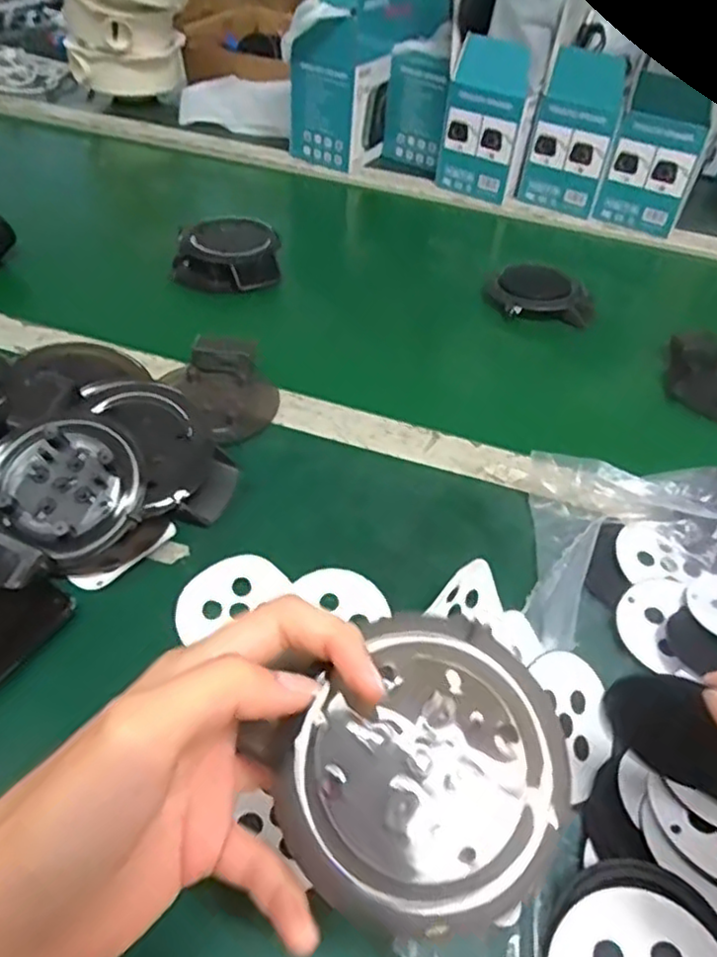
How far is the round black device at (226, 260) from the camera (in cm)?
63.0
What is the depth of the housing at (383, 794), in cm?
21.7
